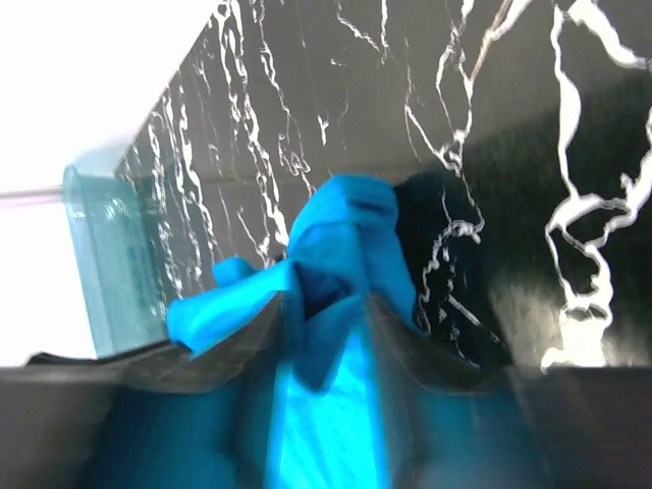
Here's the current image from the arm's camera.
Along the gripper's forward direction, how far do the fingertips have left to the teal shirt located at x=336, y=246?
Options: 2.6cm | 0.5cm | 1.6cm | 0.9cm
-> 2.6cm
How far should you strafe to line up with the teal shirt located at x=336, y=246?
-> Right: 0.5cm
